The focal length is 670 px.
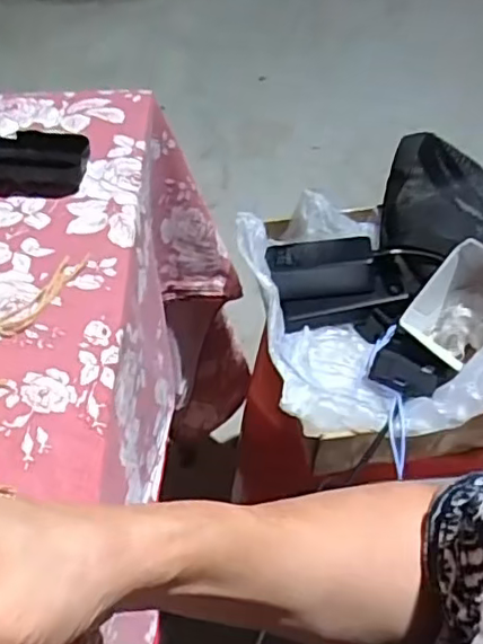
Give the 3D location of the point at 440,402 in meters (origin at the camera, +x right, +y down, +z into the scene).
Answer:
(0.188, 0.075, 0.634)

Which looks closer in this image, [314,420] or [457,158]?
[314,420]

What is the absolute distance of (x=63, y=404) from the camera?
0.42 metres

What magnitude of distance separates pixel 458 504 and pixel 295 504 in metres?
0.08

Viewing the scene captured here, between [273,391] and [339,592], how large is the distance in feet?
1.48

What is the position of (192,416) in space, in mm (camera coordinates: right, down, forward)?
(-80, 154, 1084)

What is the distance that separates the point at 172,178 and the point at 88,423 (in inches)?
15.06

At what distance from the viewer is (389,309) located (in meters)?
0.80

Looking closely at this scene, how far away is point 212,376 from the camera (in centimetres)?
103.6

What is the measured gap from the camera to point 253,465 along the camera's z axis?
0.80 m

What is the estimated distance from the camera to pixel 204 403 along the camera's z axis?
1.07 metres

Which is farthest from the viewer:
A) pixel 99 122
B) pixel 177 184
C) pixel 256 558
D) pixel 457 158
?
pixel 457 158

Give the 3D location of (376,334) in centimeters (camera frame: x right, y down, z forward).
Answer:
(16.1, 1.5, 80.0)

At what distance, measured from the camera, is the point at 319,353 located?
78.6cm

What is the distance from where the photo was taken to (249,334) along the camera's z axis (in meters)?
1.47

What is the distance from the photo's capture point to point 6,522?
0.790 feet

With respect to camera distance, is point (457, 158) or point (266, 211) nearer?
point (457, 158)

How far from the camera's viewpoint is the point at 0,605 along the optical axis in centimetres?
22.4

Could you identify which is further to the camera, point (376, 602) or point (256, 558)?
point (376, 602)

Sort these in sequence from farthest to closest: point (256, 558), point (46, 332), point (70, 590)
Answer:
point (46, 332), point (256, 558), point (70, 590)

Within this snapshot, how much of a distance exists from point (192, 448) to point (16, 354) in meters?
0.83

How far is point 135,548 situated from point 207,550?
0.118ft

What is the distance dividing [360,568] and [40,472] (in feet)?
0.62
